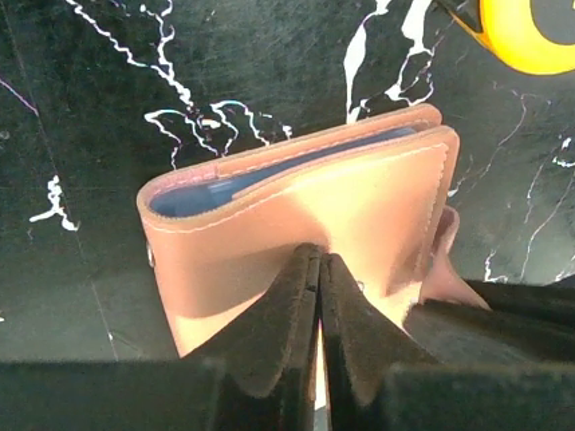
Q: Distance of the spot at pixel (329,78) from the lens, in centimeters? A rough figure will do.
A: around 12 centimeters
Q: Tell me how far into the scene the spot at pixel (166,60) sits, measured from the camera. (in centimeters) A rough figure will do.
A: around 10 centimeters
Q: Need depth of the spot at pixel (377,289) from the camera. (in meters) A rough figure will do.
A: around 0.17 meters
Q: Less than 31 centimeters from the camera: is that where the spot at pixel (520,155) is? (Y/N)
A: Y
